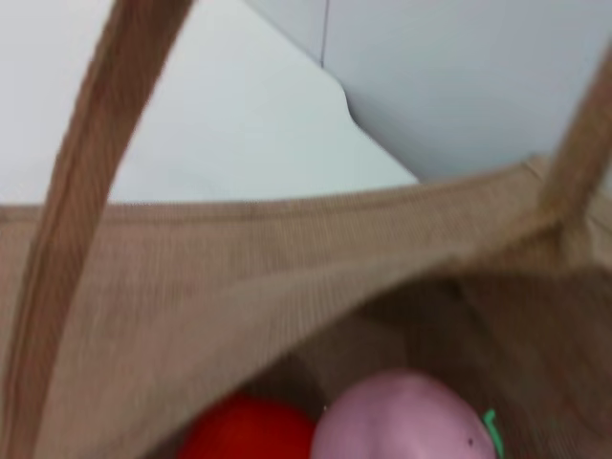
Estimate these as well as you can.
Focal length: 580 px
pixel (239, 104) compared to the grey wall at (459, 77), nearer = The grey wall at (459, 77).
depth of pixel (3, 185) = 17.2 inches.
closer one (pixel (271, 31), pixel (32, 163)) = Pixel (32, 163).
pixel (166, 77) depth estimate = 20.6 inches.
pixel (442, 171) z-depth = 18.9 inches.
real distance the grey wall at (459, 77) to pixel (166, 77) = 10.2 inches.
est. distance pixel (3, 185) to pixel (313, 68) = 11.2 inches.
